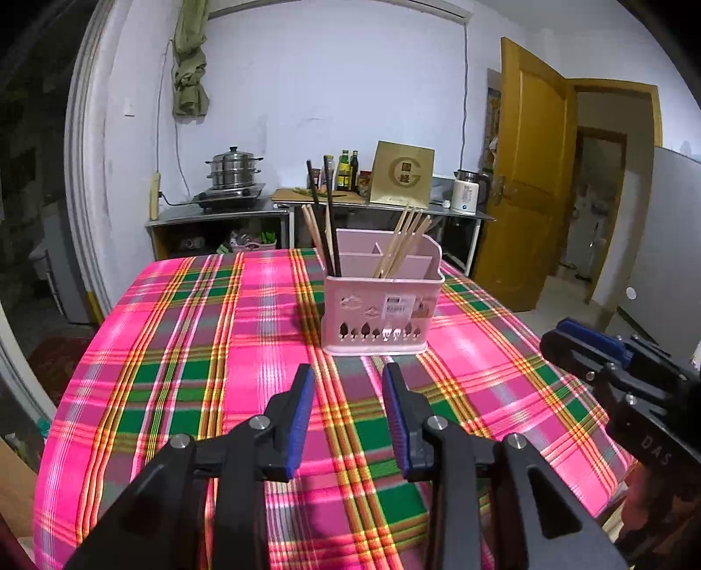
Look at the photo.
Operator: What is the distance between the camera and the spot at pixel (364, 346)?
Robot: ~0.348 m
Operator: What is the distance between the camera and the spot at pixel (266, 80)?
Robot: ~1.135 m
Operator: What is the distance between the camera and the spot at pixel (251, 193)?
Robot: ~1.115 m
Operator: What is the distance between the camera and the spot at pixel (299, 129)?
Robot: ~1.335 m
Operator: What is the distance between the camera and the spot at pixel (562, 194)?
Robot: ~1.385 m
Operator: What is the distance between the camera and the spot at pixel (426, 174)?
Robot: ~1.152 m
